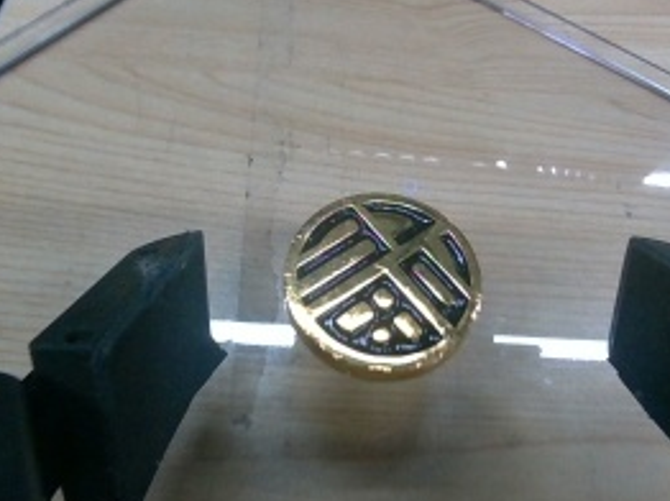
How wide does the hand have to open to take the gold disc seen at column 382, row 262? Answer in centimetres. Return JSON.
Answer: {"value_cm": 3.2}
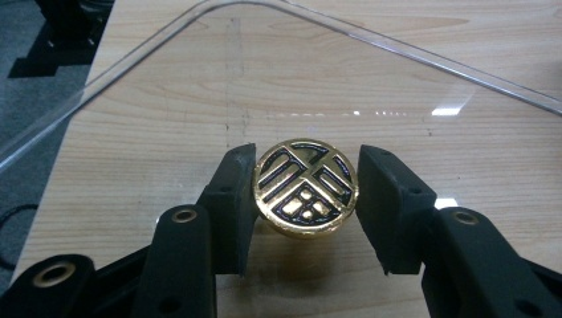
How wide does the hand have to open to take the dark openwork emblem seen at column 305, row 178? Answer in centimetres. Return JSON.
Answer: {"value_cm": 3.1}
